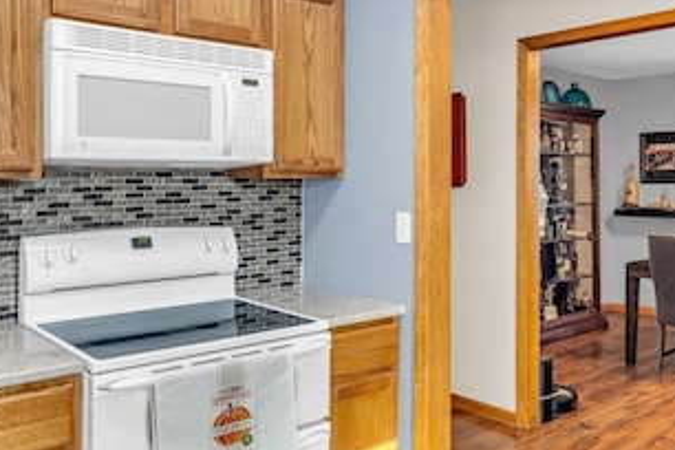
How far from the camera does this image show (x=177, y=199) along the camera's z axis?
2752 mm

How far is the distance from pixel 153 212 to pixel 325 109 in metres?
0.76

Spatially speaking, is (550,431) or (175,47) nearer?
(175,47)

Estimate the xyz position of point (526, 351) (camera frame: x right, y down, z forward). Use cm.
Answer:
(106, 70, 395)

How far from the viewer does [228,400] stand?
2.08 meters

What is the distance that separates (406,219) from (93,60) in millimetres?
1168

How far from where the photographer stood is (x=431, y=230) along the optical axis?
2.48m

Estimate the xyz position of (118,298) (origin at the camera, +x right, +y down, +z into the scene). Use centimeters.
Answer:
(-75, 25, 249)

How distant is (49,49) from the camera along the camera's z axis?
6.91ft

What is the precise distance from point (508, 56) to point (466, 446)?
214cm

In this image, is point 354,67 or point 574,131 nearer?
point 354,67

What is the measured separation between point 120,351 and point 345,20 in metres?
1.53

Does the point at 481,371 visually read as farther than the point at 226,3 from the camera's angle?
Yes

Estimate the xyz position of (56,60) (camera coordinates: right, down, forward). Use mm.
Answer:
(-825, -487, 2104)

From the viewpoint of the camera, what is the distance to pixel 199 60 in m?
2.38

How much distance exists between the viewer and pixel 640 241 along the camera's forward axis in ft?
23.0

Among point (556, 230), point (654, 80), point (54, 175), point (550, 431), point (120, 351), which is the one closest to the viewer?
point (120, 351)

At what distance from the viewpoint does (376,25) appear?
2647 mm

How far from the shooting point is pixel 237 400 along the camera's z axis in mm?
2104

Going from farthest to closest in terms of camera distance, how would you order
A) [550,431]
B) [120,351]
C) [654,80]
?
1. [654,80]
2. [550,431]
3. [120,351]

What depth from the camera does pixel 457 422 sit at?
4.01 metres

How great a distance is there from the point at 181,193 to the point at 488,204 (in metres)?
1.97

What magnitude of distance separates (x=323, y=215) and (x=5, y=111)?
1290 millimetres
